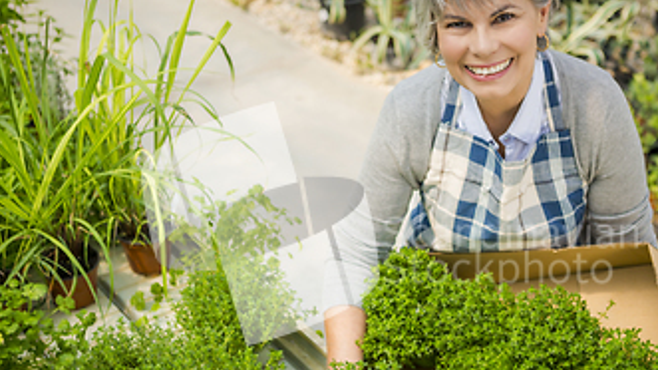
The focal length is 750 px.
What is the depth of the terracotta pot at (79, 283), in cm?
207.8
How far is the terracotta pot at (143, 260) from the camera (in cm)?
216.2
